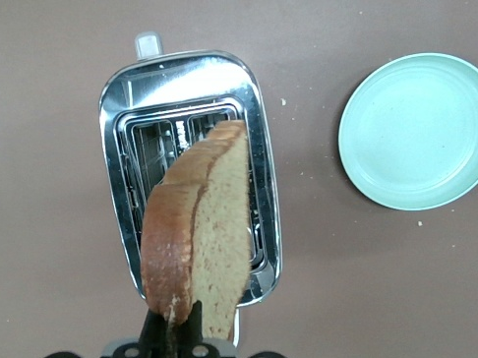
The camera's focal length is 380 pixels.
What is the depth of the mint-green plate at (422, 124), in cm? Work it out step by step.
Actual size ≈ 19.8 cm
Edges: (387, 64), (454, 198)
Size in the image = sqrt((454 - 387)^2 + (198 - 64)^2) = 150 px
Distance = focal length * actual size / size in the image = 380 * 19.8 / 150 = 50.2 cm
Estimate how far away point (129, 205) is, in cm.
35.6
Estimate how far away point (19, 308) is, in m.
0.603
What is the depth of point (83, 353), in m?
0.610
